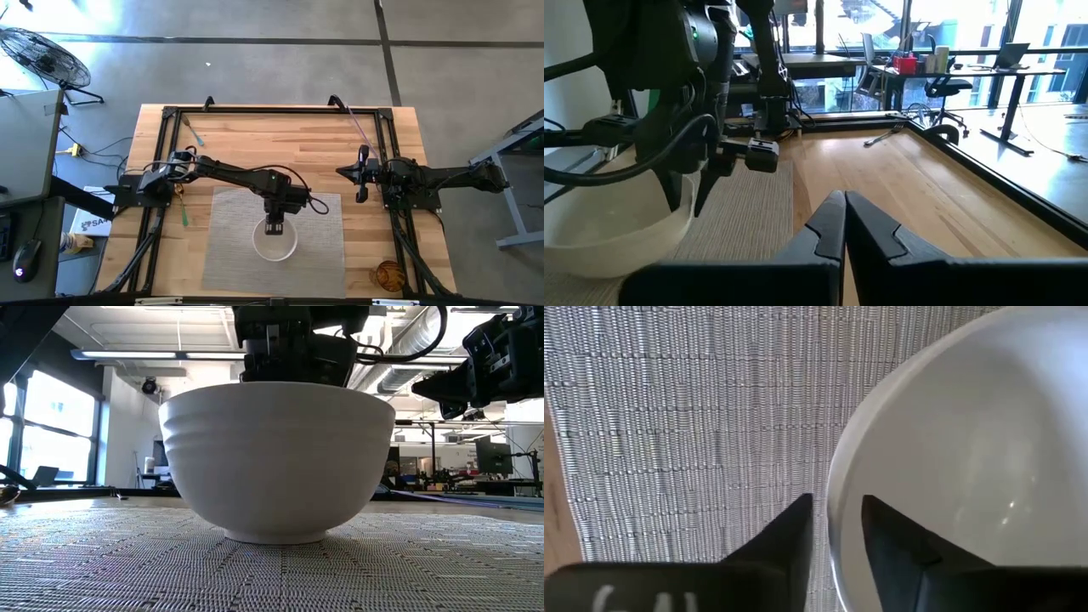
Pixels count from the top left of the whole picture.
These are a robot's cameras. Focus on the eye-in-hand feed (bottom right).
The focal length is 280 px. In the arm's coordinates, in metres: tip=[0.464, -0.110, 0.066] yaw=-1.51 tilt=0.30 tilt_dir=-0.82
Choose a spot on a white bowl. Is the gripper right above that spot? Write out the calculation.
White bowl: at (970, 451)
Going straight down, the gripper lands at: (810, 476)
Gap right in the image ≈ 0.089 m
Gap up in the image ≈ 0.017 m
Image right, in the arm's axes = (cos(yaw), sin(yaw)) = (cos(-1.51), sin(-1.51)) = (0.061, -0.998)
Image up, in the arm's axes = (-sin(yaw), cos(yaw)) = (0.998, 0.061)
Move = gap right × image right + gap up × image up = 0.089 × (0.061, -0.998) + 0.017 × (0.998, 0.061) = (0.022, -0.088) m
Goal = tip + move = (0.464, -0.110) + (0.022, -0.088) = (0.486, -0.198) m
Length of the move = √(0.022² + (-0.088)²) = 0.091 m
Lined up (within 0.02 m)? 0.091 ≥ 0.02, so no
